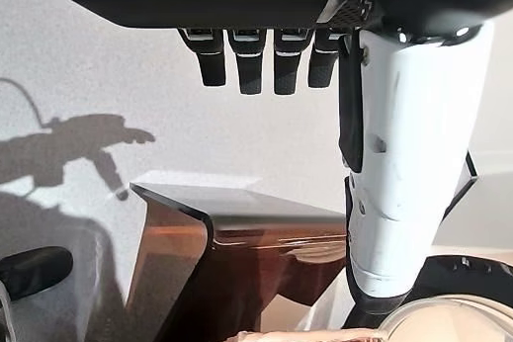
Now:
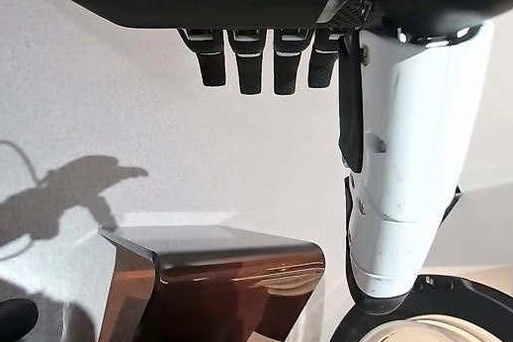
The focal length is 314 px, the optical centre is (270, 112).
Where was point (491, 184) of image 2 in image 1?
[510, 170]
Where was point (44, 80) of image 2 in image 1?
[77, 30]
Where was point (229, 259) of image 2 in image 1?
[274, 225]
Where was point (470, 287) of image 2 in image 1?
[507, 271]
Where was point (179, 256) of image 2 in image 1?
[228, 218]
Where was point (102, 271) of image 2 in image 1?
[132, 225]
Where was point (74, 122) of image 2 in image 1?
[107, 76]
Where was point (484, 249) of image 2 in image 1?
[500, 233]
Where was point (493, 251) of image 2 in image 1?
[510, 236]
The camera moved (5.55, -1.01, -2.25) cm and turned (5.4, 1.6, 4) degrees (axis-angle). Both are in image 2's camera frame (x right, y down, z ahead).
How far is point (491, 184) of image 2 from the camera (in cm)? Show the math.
In image 1: (510, 170)
Lens distortion: small
Without the rotation = (510, 170) rotated by (-5.4, -1.6, -4) degrees = (505, 183)
Parallax in x = 505 - 491 = 14 px
Pixels from centre = 505 - 270 = 235 px
Depth = (focal length · move right - pixels from centre · move ahead) / parallax = (314 · 5.55 - 235 · (-2.25)) / 14 = (1742.7 - (-528.75)) / 14 = 2271.45 / 14 = 162.2 cm
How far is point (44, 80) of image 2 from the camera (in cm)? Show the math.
In image 1: (77, 30)
Lens distortion: small
Without the rotation = (77, 30) rotated by (-5.4, -1.6, -4) degrees = (64, 74)
Parallax in x = 64 - 44 = 20 px
Pixels from centre = 64 - 270 = -206 px
Depth = (focal length · move right - pixels from centre · move ahead) / parallax = (314 · 5.55 - (-206) · (-2.25)) / 20 = (1742.7 - 463.5) / 20 = 1279.2 / 20 = 64.0 cm
